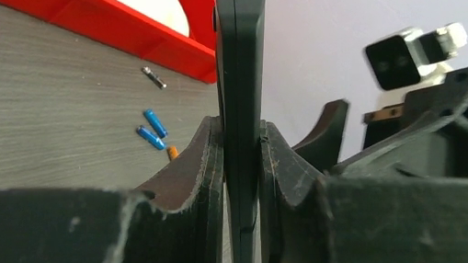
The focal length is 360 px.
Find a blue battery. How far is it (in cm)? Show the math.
Position in the image: (150, 114)
Edges: (146, 110), (164, 136)
Size in the image = √((164 - 146)² + (136 - 110)²) = 32 px
Physical size ≈ 4.2 cm
Distance = focal length · physical size / size in the image = 360 · 4.2 / 32 = 47.2 cm
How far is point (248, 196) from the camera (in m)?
0.132
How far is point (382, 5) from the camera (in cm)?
75.3
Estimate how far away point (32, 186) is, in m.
0.300
